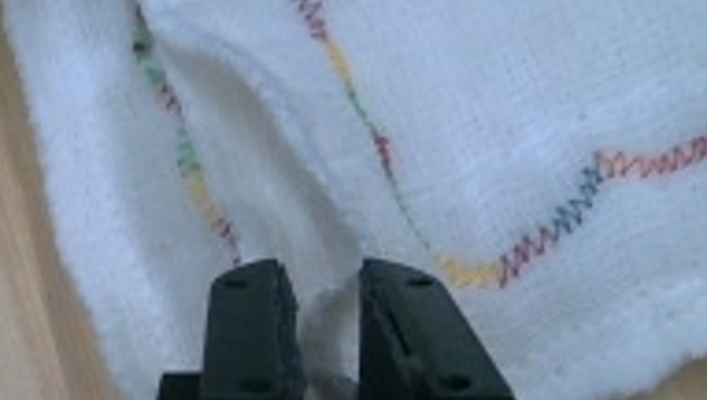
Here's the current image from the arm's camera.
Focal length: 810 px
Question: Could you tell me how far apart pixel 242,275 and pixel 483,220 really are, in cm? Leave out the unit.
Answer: 4.0

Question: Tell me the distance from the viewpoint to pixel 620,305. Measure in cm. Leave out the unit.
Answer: 12.5

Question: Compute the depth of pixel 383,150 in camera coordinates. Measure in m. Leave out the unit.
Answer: 0.124

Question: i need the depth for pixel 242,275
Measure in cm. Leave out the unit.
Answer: 9.5

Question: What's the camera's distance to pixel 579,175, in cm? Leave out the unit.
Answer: 12.3

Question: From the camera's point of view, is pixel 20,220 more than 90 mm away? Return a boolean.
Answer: true

